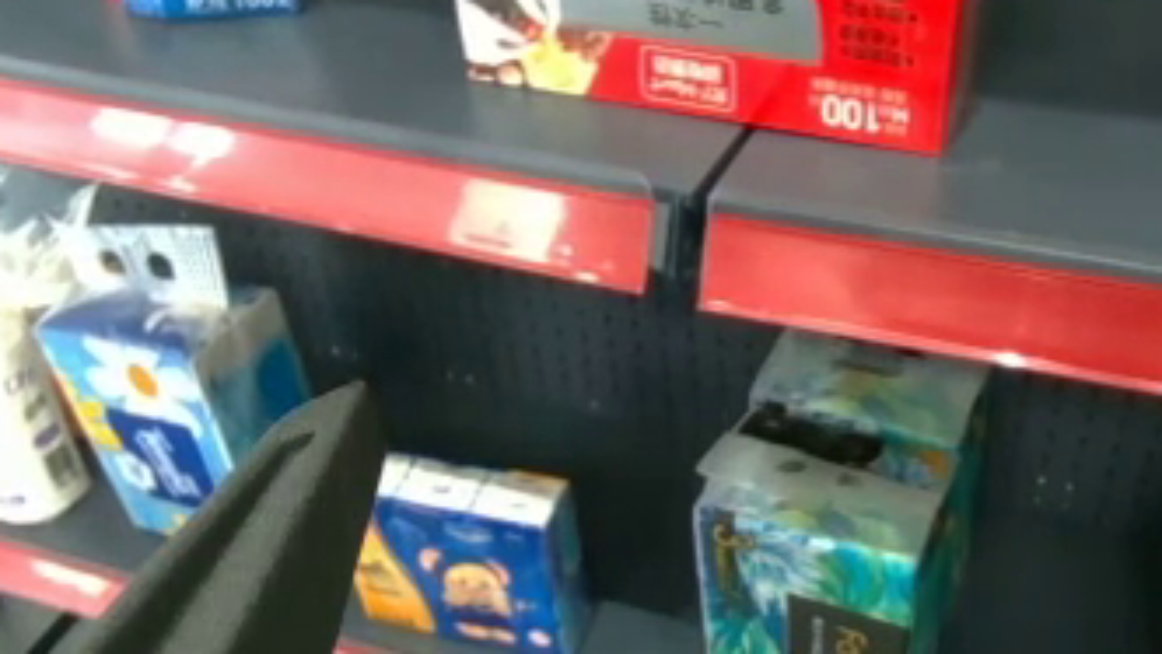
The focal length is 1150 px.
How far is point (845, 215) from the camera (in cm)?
45.6
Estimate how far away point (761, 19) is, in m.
0.481
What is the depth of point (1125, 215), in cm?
45.4
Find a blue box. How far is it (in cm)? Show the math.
Location: (180, 375)
Edges: (85, 434), (288, 333)
Size in the image = sqrt((288 - 85)**2 + (434 - 333)**2) = 227 px
Physical size ~ 15.1 cm
Depth = focal length * physical size / size in the image = 1150 * 15.1 / 227 = 76.5 cm
